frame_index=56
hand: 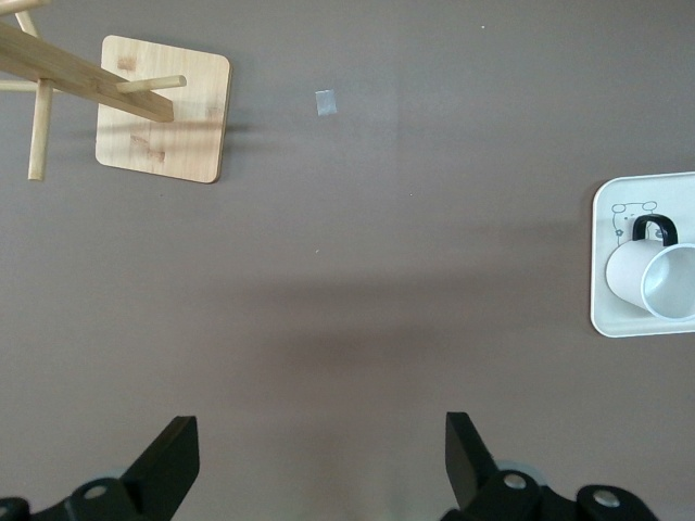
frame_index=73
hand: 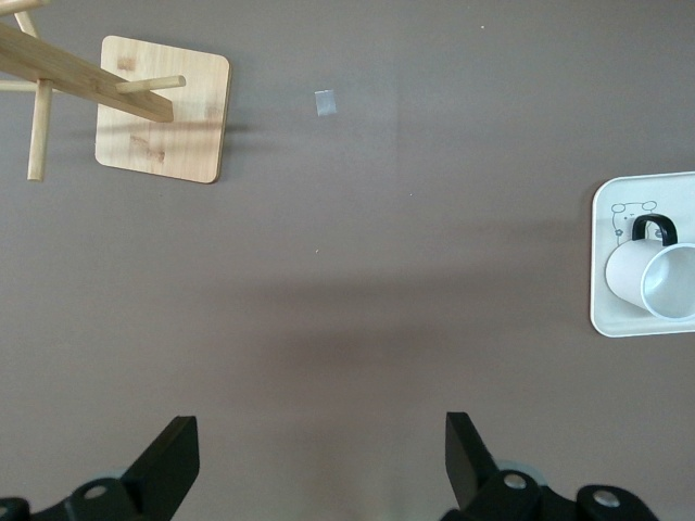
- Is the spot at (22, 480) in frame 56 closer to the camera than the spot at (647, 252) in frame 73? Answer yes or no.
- No
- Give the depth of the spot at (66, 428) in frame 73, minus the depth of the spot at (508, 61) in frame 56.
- 84 millimetres
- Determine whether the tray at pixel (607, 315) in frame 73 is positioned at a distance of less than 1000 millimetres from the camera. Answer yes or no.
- Yes
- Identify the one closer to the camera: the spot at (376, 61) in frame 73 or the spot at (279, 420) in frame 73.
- The spot at (376, 61) in frame 73
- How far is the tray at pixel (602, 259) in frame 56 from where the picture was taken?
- 566 millimetres
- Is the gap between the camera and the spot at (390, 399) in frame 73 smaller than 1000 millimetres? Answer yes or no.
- Yes
